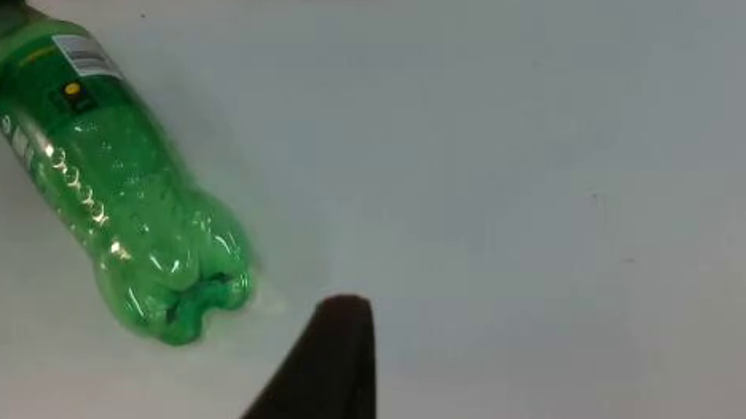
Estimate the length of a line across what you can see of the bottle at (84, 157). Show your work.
True span ≈ 5.8 cm
Opposite edges: (37, 187), (152, 116)
Apparent span = √((152 − 37)² + (187 − 116)²) = 135 px
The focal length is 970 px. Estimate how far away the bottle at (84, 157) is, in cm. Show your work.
Distance from the camera = focal length × true span / apparent span = 970 × 5.8 / 135 = 41.7 cm
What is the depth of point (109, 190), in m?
0.416
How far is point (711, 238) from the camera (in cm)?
44.1
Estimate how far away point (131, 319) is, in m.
0.403
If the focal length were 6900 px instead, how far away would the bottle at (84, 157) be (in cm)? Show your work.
Distance from the camera = focal length × true span / apparent span = 6900 × 5.8 / 135 = 296.4 cm
